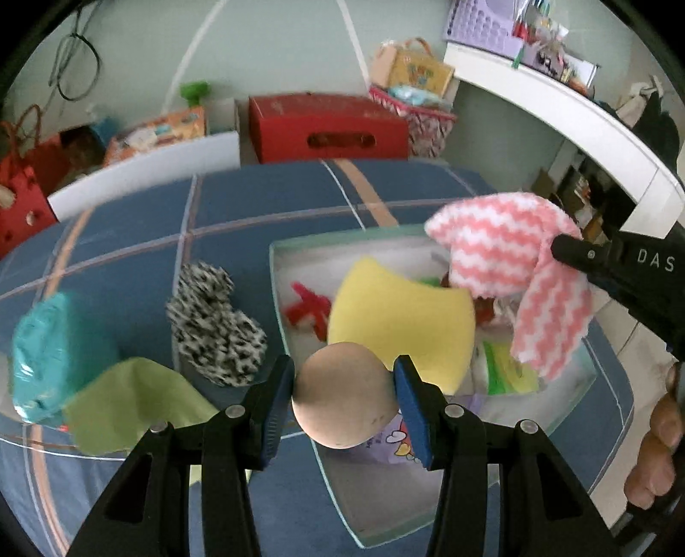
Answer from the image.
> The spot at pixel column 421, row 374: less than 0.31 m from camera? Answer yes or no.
yes
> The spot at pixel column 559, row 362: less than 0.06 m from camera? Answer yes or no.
no
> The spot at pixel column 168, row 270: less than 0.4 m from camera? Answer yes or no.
yes
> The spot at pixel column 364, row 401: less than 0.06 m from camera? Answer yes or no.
no
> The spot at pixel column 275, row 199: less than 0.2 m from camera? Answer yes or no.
no
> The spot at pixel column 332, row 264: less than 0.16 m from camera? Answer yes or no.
no
